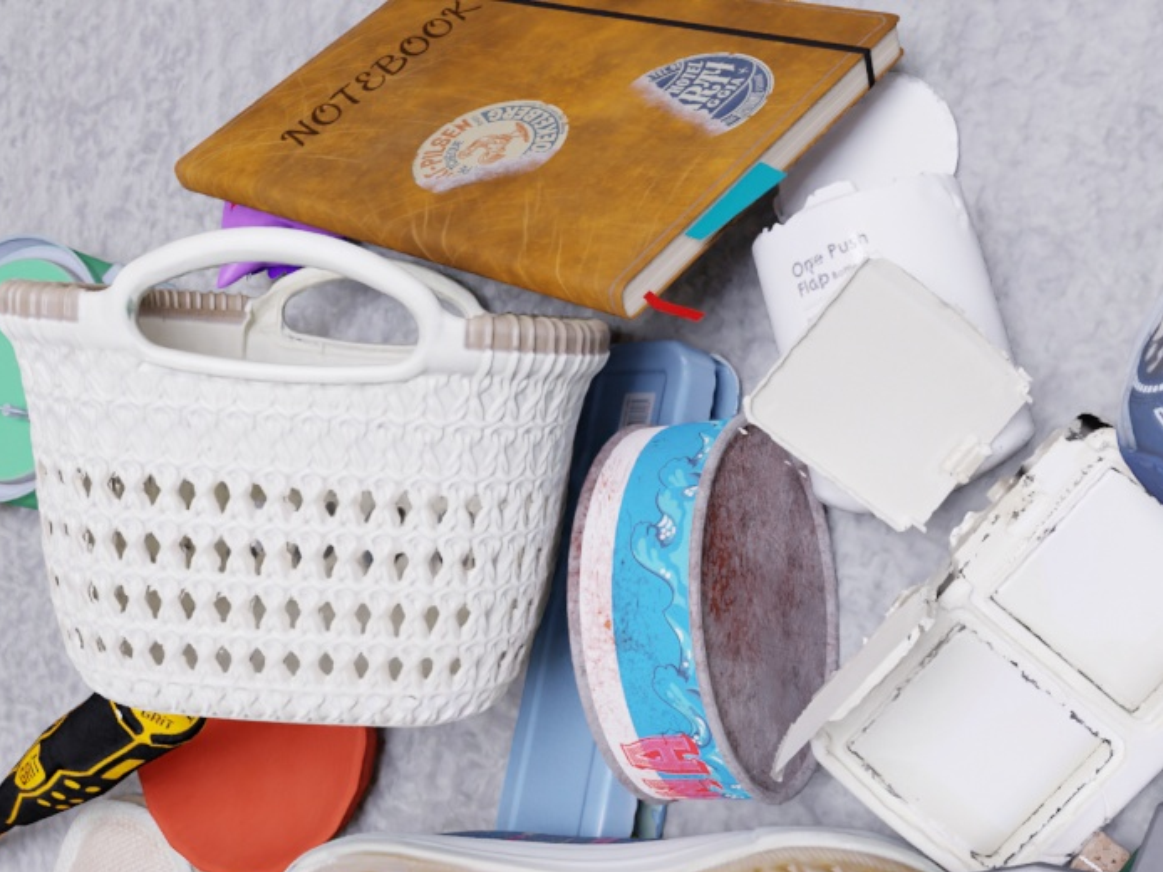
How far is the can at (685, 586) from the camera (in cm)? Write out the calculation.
Endpoints: (702, 422), (702, 799)
Real size ≈ 12.7 cm
Apparent size = 799 − 422 = 377 px
Focal length ≈ 1540 px
Distance from the camera = focal length × real size / apparent size = 1540 × 12.7 / 377 = 51.9 cm
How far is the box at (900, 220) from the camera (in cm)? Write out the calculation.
Endpoints: (911, 76), (781, 353)
Real size ≈ 10.7 cm
Apparent size = √((911 − 781)² + (353 − 76)²) = 306 px
Distance from the camera = focal length × real size / apparent size = 1540 × 10.7 / 306 = 53.8 cm
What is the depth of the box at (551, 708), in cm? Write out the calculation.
Endpoints: (679, 341), (572, 837)
Real size ≈ 19.7 cm
Apparent size = √((679 − 572)² + (837 − 341)²) = 507 px
Distance from the camera = focal length × real size / apparent size = 1540 × 19.7 / 507 = 59.8 cm
